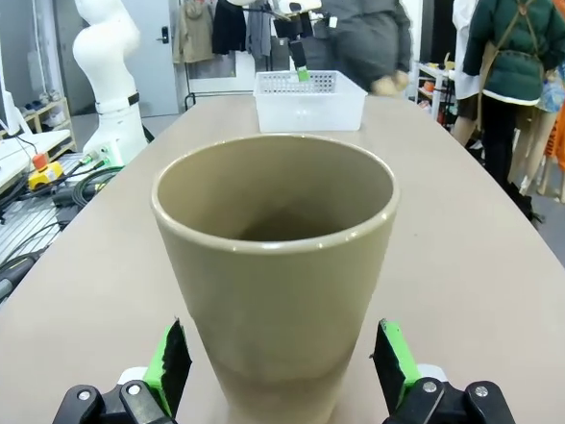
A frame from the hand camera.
distance from camera to the surface at <363, 345> (mm)? about 238 mm
Could you check if the surface at <61, 57> is closer to the camera than 1800 mm? (yes/no) no
How much more remote from the camera is the surface at <218, 335> than the surface at <232, 274> (mm)? about 21 mm
